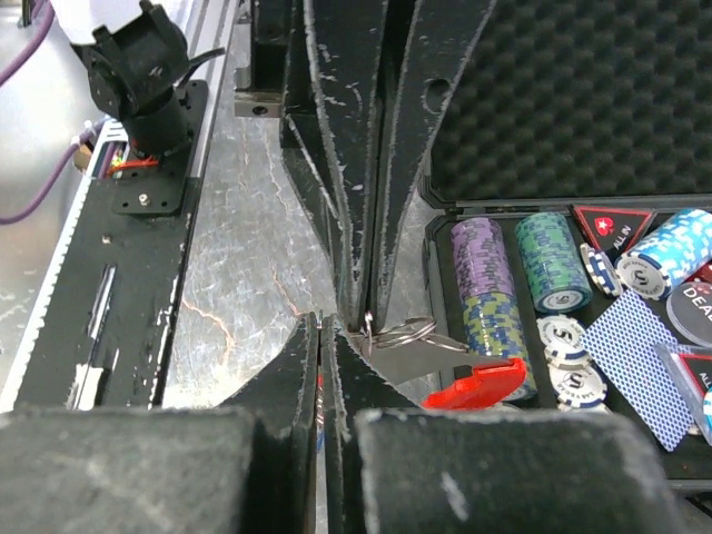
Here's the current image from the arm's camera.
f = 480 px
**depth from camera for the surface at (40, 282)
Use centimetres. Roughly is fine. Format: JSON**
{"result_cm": 43}

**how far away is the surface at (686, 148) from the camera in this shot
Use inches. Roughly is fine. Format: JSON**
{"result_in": 16}

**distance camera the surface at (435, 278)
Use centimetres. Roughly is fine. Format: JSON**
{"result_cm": 38}

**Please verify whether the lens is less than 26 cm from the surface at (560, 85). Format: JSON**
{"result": false}

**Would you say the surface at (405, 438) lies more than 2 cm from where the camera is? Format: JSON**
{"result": true}

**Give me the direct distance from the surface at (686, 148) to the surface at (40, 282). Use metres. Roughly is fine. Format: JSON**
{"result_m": 0.58}

